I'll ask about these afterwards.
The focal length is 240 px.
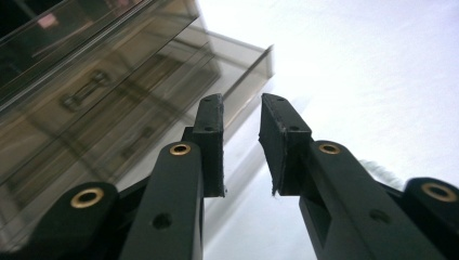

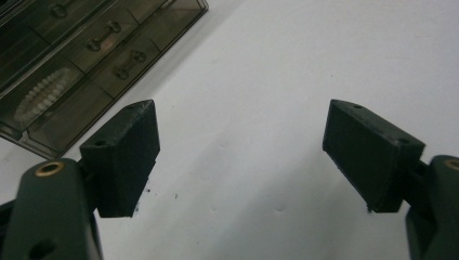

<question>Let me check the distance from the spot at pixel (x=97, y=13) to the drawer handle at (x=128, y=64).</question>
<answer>2.0 inches</answer>
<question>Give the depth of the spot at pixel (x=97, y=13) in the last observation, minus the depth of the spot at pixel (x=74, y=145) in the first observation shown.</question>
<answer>1.4 inches</answer>
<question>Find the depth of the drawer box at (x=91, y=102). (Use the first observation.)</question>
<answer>6.4 inches</answer>
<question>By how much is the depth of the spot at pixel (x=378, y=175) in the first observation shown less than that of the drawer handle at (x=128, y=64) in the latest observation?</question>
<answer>3.0 inches</answer>
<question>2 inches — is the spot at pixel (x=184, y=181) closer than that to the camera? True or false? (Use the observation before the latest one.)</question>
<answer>False</answer>
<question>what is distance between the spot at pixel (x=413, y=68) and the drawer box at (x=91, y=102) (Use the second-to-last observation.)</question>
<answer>10.4 inches</answer>
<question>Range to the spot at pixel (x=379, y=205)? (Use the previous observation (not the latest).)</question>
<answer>2.2 inches</answer>
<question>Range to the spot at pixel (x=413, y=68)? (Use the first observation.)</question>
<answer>8.1 inches</answer>
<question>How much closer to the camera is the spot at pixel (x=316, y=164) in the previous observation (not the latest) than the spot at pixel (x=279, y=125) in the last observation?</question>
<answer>2.7 inches</answer>
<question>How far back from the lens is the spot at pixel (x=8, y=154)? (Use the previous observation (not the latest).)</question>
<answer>5.6 inches</answer>
